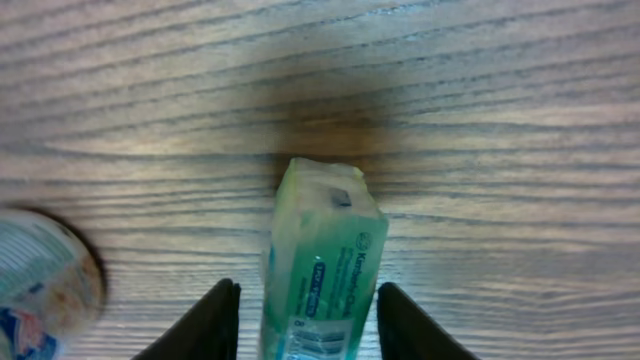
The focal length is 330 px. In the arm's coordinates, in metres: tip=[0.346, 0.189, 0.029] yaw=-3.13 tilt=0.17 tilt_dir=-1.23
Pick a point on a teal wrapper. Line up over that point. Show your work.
Teal wrapper: at (330, 221)
Going straight down, the gripper lands at: (316, 297)
Gap right in the picture ≈ 0.003 m
Gap up in the picture ≈ 0.029 m
Picture right, in the arm's axes = (cos(yaw), sin(yaw)) = (cos(-3.13), sin(-3.13)) = (-1.000, -0.012)
Picture up, in the arm's axes = (-sin(yaw), cos(yaw)) = (0.012, -1.000)
Move = gap right × picture right + gap up × picture up = 0.003 × (-1.000, -0.012) + 0.029 × (0.012, -1.000) = (-0.003, -0.029) m
Target = tip + move = (0.346, 0.189) + (-0.003, -0.029) = (0.343, 0.160) m
Length of the move = √((-0.003)² + (-0.029)²) = 0.029 m
Lined up before the move (within 0.02 m)? 0.029 ≥ 0.02, so no
